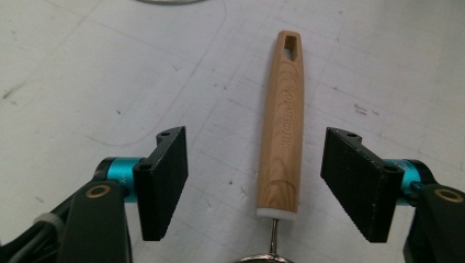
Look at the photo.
width (the handle) = 2 centimeters
